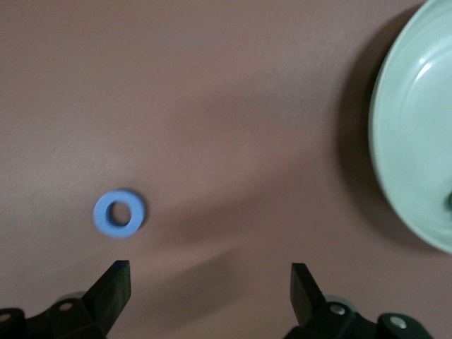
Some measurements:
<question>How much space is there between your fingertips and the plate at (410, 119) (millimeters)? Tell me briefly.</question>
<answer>The plate at (410, 119) is 181mm away.</answer>
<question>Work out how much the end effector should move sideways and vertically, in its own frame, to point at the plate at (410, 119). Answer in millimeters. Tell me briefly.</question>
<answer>Shift 145mm right and 98mm up.</answer>
